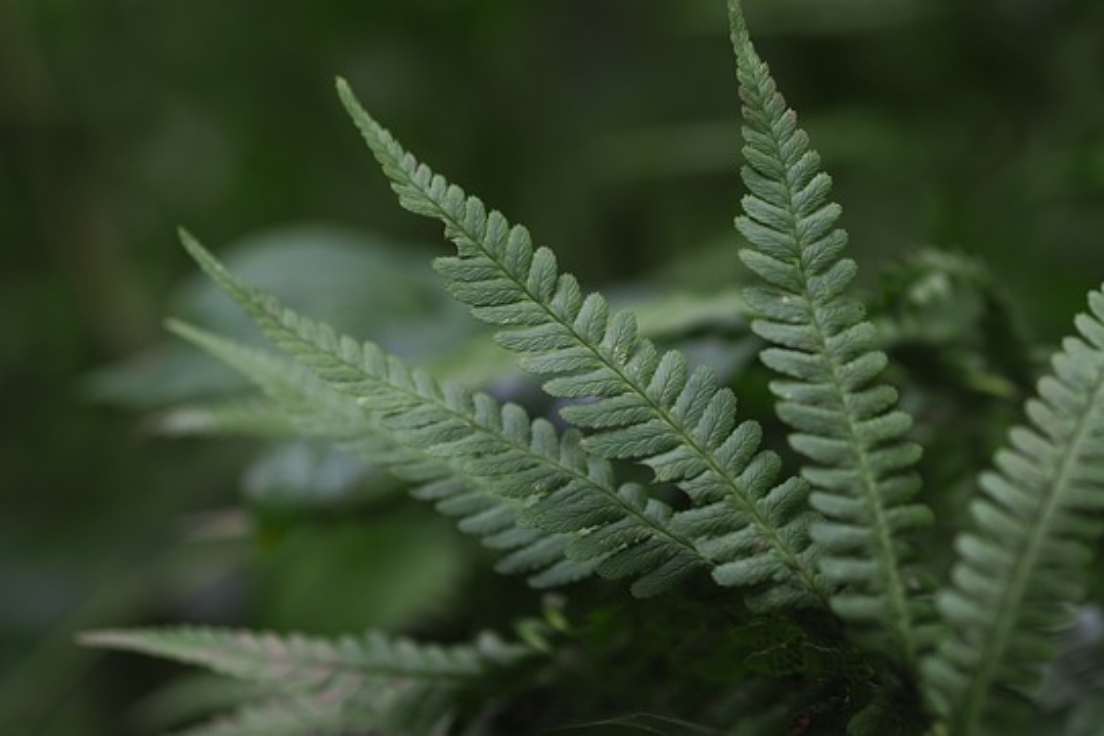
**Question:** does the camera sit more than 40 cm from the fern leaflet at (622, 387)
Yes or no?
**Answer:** no

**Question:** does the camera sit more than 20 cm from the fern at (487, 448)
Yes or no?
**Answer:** yes

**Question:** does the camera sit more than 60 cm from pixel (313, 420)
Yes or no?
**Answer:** no

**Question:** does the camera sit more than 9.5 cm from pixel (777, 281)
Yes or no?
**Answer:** yes

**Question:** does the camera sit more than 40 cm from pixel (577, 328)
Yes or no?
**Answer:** no

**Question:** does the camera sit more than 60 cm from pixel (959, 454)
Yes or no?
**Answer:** no

